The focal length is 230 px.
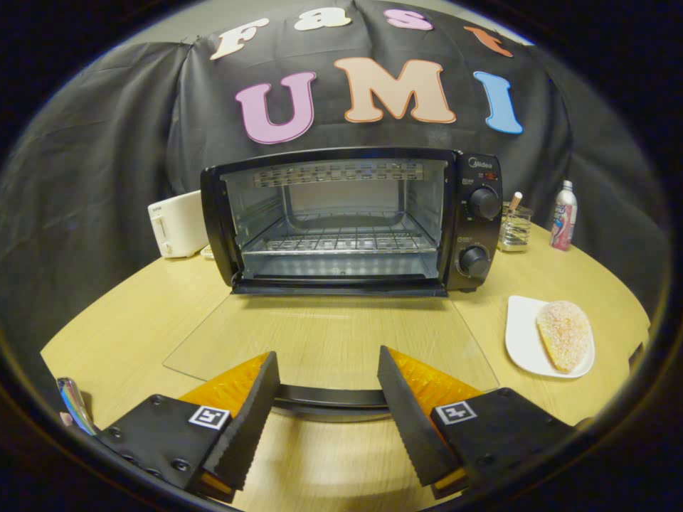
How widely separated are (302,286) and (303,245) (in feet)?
0.234

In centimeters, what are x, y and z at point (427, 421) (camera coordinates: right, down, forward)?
(3.3, 6.9, 6.0)

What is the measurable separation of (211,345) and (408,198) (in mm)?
399

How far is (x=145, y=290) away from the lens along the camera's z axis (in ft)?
1.090

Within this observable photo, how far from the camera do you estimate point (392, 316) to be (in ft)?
0.818

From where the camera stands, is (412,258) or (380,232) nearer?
(412,258)

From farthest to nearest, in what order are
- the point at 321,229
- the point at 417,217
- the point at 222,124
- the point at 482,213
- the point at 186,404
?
the point at 222,124 → the point at 321,229 → the point at 417,217 → the point at 482,213 → the point at 186,404

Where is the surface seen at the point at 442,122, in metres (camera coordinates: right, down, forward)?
(0.306, -0.462, 0.541)

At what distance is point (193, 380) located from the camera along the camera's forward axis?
0.158 m

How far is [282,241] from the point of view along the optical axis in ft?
1.113

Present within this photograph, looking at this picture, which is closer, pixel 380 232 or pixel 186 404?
pixel 186 404

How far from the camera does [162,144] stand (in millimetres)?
604

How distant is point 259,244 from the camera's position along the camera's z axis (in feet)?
0.982

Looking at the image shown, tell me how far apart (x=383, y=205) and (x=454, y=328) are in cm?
29.6

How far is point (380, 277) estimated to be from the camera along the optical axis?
0.869ft

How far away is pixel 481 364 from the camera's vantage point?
16.5cm

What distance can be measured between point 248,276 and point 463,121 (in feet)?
2.475

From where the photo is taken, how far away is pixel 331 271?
0.291 metres

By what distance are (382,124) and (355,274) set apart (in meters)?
0.560

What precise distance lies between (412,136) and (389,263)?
0.527 m

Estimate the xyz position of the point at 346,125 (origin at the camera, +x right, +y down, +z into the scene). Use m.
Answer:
(0.018, -0.443, 0.587)

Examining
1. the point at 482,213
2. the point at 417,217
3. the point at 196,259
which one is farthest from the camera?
the point at 196,259

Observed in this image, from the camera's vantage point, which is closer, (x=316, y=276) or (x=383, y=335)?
(x=383, y=335)
